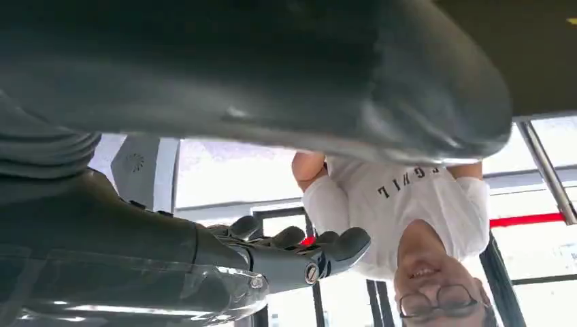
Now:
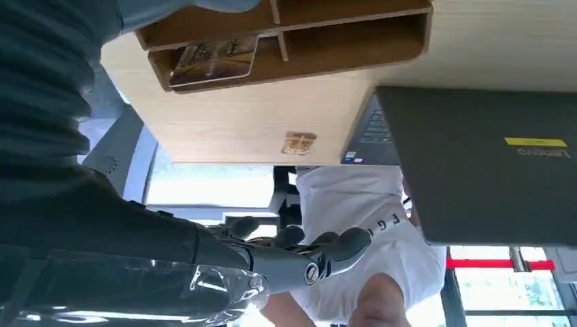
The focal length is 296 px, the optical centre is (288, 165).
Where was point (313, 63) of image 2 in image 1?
out of view
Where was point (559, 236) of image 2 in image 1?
out of view
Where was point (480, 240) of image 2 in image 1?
[560, 109]
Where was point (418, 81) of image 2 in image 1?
out of view
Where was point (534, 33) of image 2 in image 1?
out of view
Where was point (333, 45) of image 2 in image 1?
out of view
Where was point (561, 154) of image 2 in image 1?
out of view
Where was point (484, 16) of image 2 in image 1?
out of view
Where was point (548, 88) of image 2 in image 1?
out of view
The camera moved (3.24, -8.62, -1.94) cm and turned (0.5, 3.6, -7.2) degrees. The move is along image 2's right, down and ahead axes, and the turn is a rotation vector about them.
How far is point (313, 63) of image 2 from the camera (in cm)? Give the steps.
In image 1: out of view, so can't triangulate
Estimated depth ≈ 21.7 cm
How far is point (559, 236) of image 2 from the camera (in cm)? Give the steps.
In image 1: out of view, so can't triangulate
Estimated depth ≈ 28.1 cm
